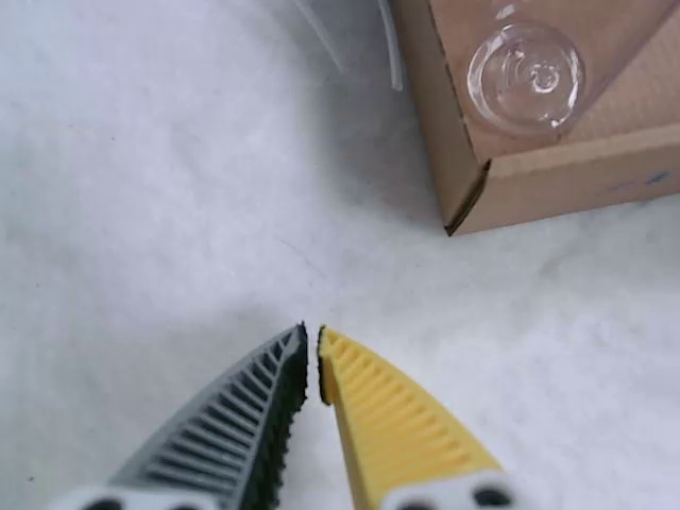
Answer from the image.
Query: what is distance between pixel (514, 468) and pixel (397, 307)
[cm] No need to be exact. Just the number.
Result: 6
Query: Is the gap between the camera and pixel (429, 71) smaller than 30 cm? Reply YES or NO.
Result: YES
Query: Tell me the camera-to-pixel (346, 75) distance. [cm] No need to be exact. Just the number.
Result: 17
